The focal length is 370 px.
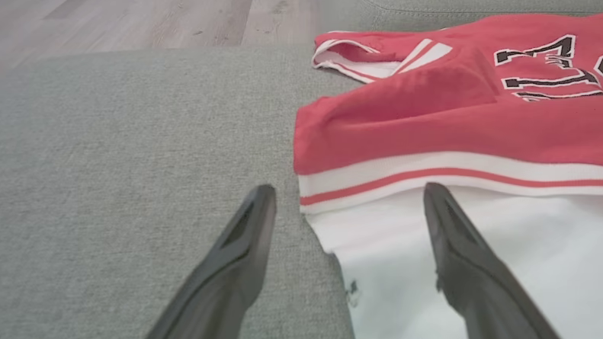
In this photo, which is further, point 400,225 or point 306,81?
point 306,81

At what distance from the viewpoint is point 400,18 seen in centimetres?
48.3

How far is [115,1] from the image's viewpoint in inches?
58.65

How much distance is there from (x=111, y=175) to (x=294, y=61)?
148mm

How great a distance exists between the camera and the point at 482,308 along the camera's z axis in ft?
0.229

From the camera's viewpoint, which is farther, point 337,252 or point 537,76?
point 537,76

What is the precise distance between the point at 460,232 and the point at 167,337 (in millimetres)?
62

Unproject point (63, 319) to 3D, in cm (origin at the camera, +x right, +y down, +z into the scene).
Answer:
(-8.5, 5.4, 14.3)

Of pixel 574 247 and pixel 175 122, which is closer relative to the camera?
pixel 574 247

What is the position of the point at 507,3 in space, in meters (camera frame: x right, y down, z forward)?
(0.281, -0.228, 0.473)

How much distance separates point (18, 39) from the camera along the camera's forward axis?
49.67 inches

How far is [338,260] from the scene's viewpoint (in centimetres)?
14.5

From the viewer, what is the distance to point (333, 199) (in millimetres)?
159

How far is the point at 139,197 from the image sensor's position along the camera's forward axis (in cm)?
18.4

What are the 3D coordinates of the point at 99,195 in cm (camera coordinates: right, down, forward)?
(-9.5, 1.2, 18.9)

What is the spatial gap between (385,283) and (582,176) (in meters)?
0.098

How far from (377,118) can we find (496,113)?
0.054m

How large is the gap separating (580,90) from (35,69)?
1.299ft

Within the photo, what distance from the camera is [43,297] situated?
0.494ft

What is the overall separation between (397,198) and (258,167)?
2.83 inches

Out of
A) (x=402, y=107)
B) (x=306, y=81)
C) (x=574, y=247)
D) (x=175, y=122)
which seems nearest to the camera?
(x=574, y=247)

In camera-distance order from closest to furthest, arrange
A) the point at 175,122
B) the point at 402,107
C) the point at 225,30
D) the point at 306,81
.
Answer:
the point at 402,107 → the point at 175,122 → the point at 306,81 → the point at 225,30

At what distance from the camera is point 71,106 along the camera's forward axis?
0.844 ft
